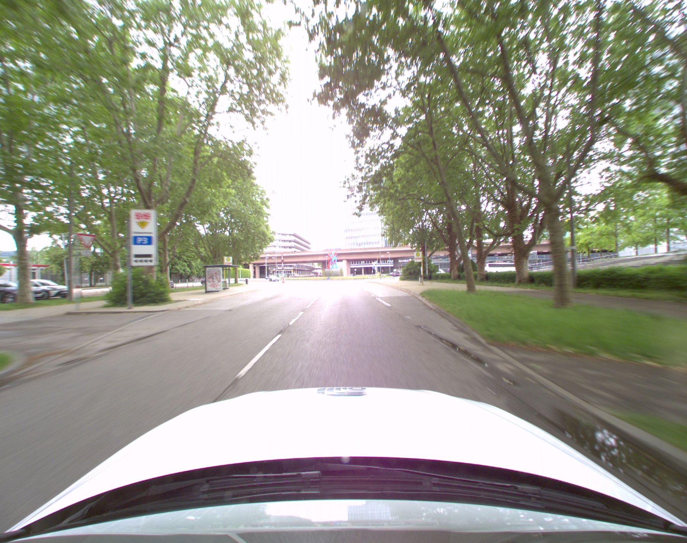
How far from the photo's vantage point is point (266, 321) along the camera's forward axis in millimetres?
10092

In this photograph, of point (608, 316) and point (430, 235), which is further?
point (430, 235)

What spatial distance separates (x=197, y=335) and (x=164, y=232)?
12.1 metres

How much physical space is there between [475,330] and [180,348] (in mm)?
6835

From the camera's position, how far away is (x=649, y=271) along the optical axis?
1630cm

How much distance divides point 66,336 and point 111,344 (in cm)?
253

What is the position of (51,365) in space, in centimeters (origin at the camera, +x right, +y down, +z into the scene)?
(-568, 179, 576)

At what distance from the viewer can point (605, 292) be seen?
50.9 feet

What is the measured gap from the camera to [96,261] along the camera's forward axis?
4673 cm

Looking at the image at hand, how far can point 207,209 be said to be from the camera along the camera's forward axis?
30220 mm

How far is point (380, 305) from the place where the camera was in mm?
14894

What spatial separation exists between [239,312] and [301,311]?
9.71 feet

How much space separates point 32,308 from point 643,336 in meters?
25.0

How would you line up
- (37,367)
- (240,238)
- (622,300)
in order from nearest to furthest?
(37,367) < (622,300) < (240,238)

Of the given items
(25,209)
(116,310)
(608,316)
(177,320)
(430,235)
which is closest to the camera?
(608,316)

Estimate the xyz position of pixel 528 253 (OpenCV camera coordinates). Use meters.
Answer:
(14.45, -1.40, 24.13)

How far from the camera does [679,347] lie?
17.9 feet

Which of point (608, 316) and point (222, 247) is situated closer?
point (608, 316)

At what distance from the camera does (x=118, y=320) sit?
1152 cm

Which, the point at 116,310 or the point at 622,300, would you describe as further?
the point at 116,310

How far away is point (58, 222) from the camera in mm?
20847

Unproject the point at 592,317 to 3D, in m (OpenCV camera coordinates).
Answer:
(6.20, 1.12, 7.72)

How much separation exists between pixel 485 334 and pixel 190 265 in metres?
74.5
